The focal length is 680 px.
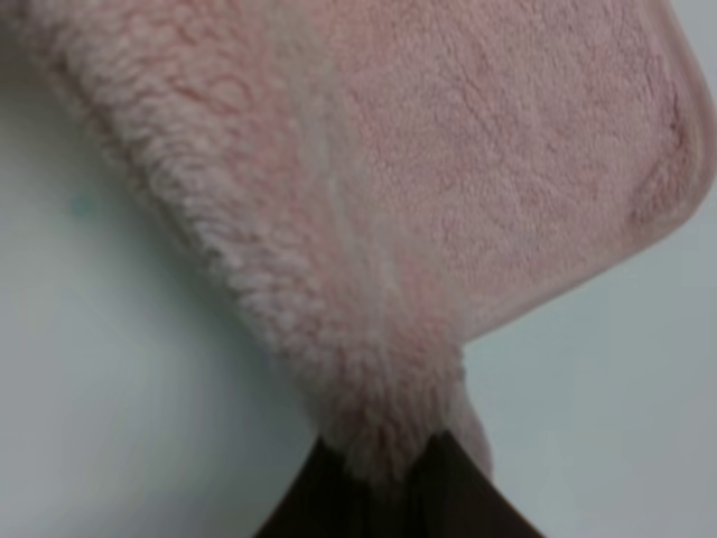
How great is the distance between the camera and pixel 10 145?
0.23 meters

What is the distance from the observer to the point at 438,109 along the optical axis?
8.94 inches

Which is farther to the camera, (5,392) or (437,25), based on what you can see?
(5,392)

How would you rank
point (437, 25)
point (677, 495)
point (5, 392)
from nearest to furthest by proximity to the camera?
point (437, 25) < point (5, 392) < point (677, 495)

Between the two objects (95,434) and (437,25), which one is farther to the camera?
(95,434)

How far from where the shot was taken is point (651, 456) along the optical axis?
1.001 feet

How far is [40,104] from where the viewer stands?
22.2 centimetres

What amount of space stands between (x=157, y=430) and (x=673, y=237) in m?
0.21

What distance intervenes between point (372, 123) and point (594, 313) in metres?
0.12

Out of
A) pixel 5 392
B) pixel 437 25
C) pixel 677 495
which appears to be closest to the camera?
pixel 437 25

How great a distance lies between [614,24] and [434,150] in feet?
0.23

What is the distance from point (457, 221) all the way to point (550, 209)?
33mm

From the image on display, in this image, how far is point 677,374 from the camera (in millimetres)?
292

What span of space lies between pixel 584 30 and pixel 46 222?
19.1 cm

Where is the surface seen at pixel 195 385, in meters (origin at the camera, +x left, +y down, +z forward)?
(0.063, 0.044, 0.261)

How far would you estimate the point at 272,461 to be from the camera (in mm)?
275

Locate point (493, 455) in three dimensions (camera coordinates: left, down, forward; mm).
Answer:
(-56, 79, 292)

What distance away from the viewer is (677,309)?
281 millimetres

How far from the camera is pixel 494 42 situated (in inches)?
8.74

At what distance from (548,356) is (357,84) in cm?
13.7

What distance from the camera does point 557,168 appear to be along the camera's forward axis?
0.24 m

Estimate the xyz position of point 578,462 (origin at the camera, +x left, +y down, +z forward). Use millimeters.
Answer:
(-95, 84, 300)

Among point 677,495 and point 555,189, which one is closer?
point 555,189
